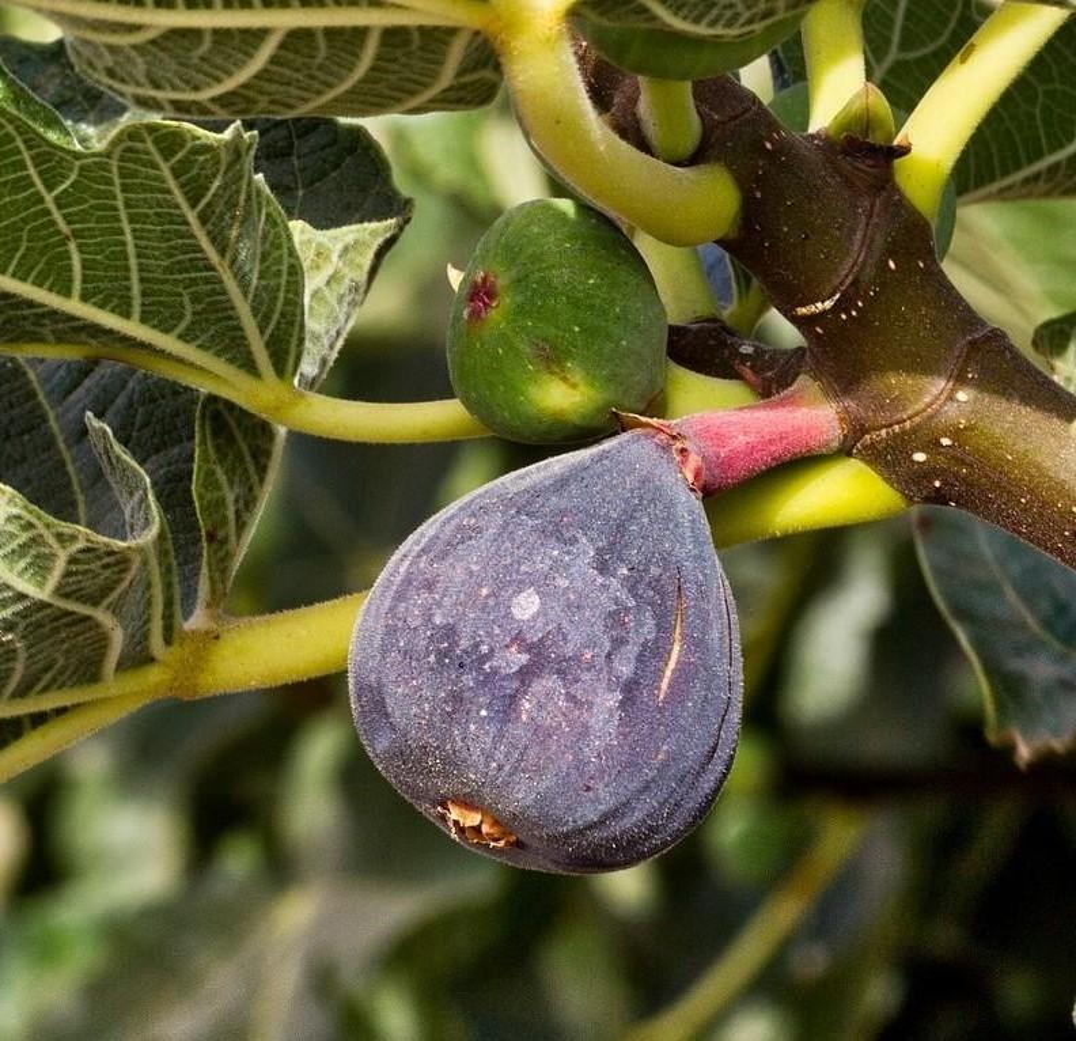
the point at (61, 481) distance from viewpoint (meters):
0.437
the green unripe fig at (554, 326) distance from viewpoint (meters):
0.351
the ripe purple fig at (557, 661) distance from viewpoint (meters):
0.319
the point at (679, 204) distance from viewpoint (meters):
0.341
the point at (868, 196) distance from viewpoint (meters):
0.352
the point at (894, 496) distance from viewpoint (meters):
0.357
